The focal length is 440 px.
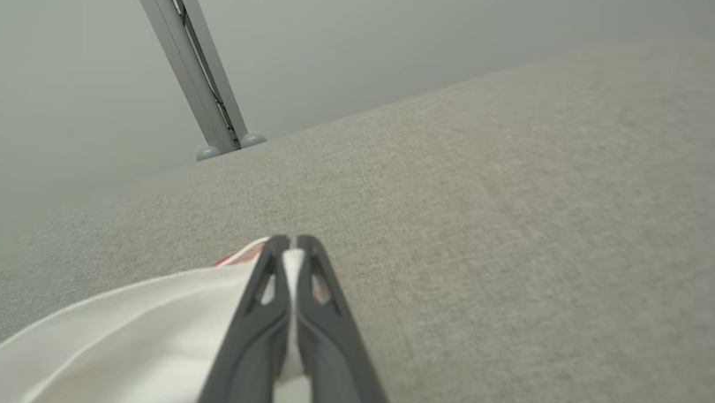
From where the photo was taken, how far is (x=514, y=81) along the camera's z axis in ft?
1.08

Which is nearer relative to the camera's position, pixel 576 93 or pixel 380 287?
pixel 380 287

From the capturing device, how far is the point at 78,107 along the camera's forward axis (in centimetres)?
55.6

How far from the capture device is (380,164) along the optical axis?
266mm

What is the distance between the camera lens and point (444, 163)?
0.25 m

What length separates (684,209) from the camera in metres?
0.19

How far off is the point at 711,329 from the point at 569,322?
0.04 m

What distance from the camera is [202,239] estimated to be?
0.781ft

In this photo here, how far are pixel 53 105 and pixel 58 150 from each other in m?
0.07

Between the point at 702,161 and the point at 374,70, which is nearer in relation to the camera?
the point at 702,161

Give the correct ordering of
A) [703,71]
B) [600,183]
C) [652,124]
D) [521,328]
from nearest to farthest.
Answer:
[521,328] < [600,183] < [652,124] < [703,71]

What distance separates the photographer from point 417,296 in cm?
17.8

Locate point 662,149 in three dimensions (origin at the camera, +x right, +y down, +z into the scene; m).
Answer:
(0.147, -0.025, 0.228)

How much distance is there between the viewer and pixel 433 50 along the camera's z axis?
604 millimetres

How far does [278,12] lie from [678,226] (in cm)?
49.2

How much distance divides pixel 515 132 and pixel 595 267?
0.363ft

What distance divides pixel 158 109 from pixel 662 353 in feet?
1.97

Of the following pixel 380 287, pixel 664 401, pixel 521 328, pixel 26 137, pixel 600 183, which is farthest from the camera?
pixel 26 137

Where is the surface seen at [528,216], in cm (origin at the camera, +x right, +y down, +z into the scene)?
(7.6, 0.7, 20.4)

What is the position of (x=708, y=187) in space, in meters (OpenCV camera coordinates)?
(0.150, -0.006, 0.202)

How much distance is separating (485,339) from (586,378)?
32 millimetres

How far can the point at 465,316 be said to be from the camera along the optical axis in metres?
0.17

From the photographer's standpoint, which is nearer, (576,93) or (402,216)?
(402,216)
